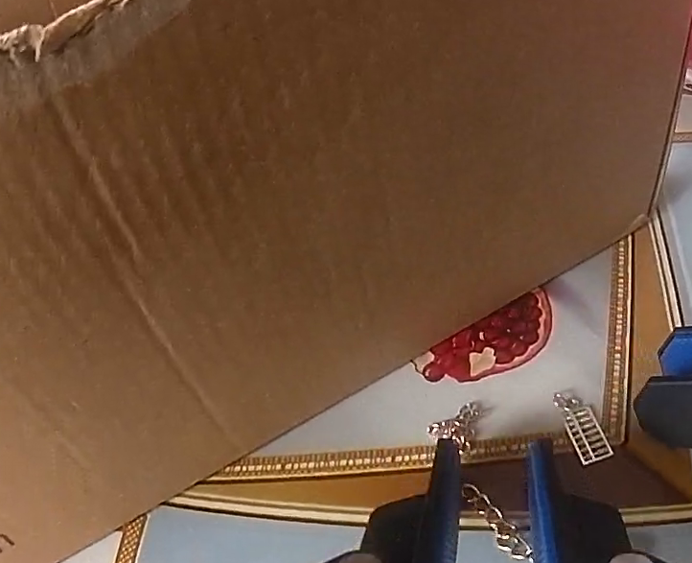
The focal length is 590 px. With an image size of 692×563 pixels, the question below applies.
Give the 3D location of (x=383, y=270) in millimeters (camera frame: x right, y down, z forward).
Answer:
(8, -2, 124)

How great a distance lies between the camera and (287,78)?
8.6 centimetres

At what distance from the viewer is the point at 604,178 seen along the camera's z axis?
5.56 inches

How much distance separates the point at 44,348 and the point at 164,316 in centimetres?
2.3

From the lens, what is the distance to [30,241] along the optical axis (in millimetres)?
81

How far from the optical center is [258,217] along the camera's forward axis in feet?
0.330

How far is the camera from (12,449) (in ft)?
0.335

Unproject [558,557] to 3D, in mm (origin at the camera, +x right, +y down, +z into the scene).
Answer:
(30, 41, 77)

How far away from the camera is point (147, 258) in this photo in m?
0.095

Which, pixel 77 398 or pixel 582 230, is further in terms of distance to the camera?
pixel 582 230

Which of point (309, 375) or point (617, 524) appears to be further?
point (309, 375)

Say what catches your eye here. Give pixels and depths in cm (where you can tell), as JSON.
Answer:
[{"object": "small ladder-shaped charm", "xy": [581, 438], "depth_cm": 12.5}, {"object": "cardboard box", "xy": [205, 232], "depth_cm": 9.7}, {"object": "thin chain", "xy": [497, 531]}]

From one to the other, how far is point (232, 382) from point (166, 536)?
46mm

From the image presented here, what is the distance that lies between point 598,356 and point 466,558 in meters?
0.063

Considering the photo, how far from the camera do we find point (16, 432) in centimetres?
10.0

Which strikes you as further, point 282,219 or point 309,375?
point 309,375

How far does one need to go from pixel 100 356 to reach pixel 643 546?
115 millimetres

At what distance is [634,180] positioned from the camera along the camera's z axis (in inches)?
5.82
